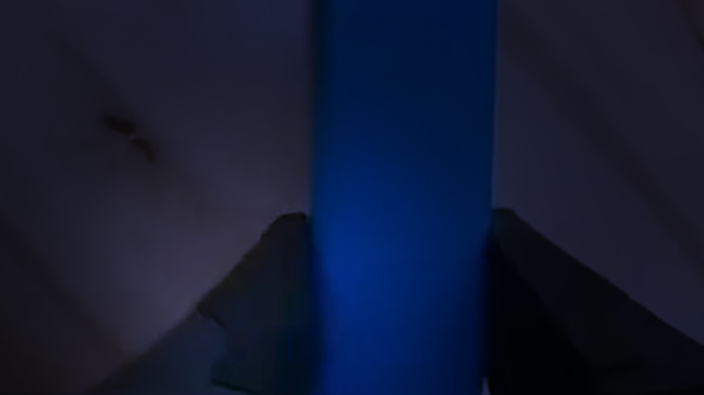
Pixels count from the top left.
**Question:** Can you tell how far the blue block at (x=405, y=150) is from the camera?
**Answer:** 8.3 cm

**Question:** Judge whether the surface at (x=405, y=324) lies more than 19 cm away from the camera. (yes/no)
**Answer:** no

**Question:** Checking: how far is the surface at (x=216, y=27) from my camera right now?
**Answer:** 9.1 cm

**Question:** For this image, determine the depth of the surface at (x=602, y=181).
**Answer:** 10.0 cm

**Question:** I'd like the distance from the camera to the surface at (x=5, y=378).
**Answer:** 9.5 cm

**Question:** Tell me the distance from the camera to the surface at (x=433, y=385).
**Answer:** 8.7 cm

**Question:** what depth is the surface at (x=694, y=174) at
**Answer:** 10.2 cm

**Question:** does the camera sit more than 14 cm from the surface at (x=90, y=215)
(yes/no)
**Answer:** no

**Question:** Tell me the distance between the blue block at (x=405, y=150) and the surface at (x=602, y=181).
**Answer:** 3.4 cm

